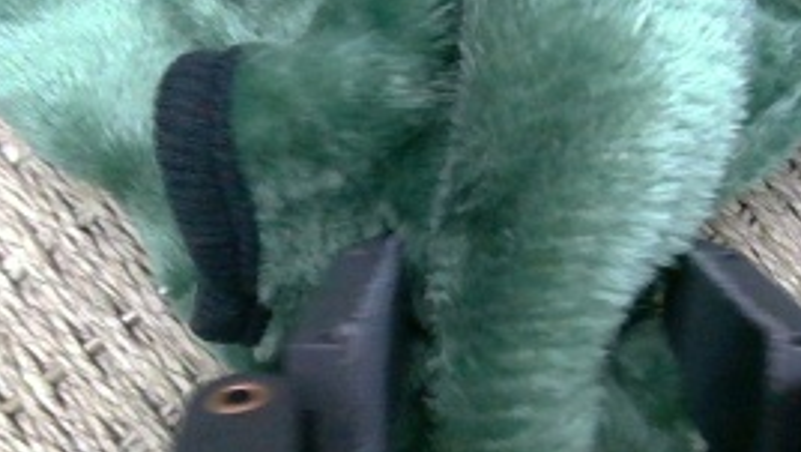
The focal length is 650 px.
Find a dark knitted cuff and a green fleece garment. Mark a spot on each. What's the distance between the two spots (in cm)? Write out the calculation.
Dark knitted cuff: pixel (207, 193), depth ≈ 10.5 cm
Green fleece garment: pixel (524, 85), depth ≈ 8.6 cm
Difference across the image ≈ 5.2 cm
Depth difference = 10.5 - 8.6 = 1.9 cm
Distance = √(difference across the image² + depth difference²) = √(5.2² + 1.9²) = 5.5 cm
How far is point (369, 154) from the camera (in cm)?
10.2
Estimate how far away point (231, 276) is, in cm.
11.1
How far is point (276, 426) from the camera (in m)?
0.06
